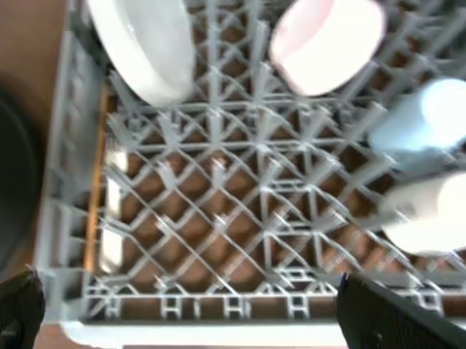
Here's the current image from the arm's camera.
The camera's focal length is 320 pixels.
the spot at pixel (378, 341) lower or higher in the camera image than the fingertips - Lower
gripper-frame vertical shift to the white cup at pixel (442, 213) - Down by 7.1cm
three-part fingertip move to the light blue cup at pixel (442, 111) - Right by 22.6cm / up by 0.5cm / forward by 21.1cm
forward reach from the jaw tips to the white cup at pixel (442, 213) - 15.9cm
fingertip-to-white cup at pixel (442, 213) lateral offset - Right by 21.3cm
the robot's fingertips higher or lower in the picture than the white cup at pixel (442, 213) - Lower
